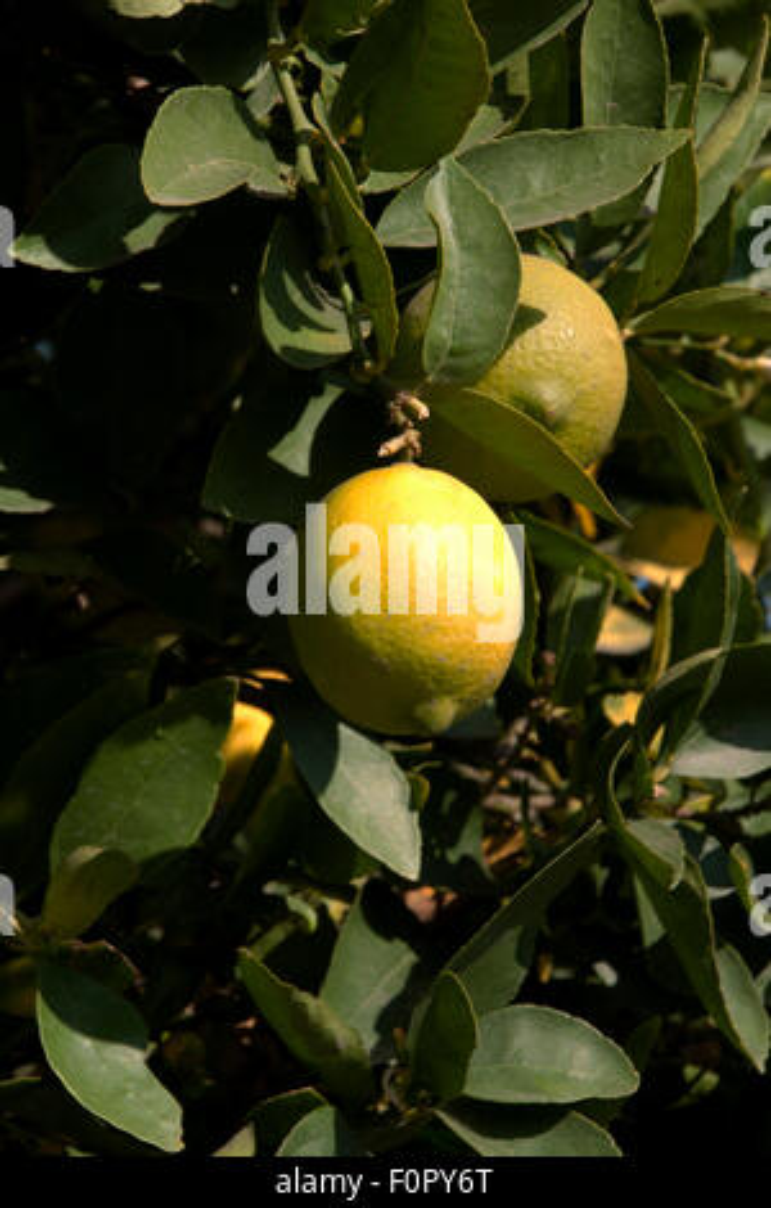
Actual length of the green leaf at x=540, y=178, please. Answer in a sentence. It measures roughly 9.3 centimetres.
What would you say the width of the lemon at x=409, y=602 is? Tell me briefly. Around 6.3 centimetres, I'd say.
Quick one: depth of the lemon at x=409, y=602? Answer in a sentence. It's roughly 67.3 centimetres from the lens.
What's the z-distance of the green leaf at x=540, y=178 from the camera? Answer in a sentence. Its depth is about 72.2 centimetres.
